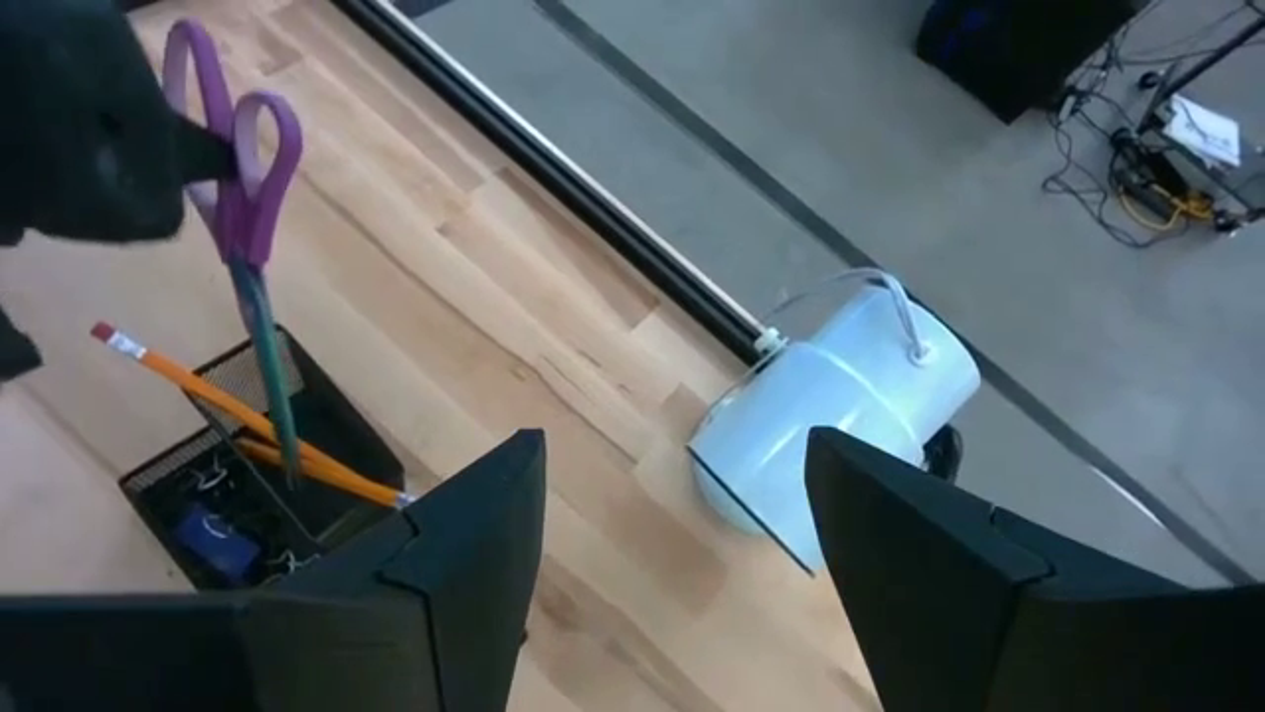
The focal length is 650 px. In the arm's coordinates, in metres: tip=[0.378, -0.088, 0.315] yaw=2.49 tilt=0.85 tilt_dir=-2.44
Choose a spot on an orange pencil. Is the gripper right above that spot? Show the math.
Orange pencil: at (236, 404)
Going straight down, the gripper lands at: (517, 618)
Error right in the image ~ -0.161 m
Error up in the image ~ 0.095 m
Image right, in the arm's axes = (cos(yaw), sin(yaw)) = (cos(2.49), sin(2.49)) = (-0.795, 0.606)
Image up, in the arm's axes = (-sin(yaw), cos(yaw)) = (-0.606, -0.795)
Move = error right * image right + error up * image up = -0.161 * (-0.795, 0.606) + 0.095 * (-0.606, -0.795) = (0.070, -0.173) m
Target = tip + move = (0.378, -0.088) + (0.070, -0.173) = (0.448, -0.261) m
Length of the move = sqrt(0.070**2 + (-0.173)**2) = 0.187 m
Lined up (within 0.02 m)? 0.187 >= 0.02, so no
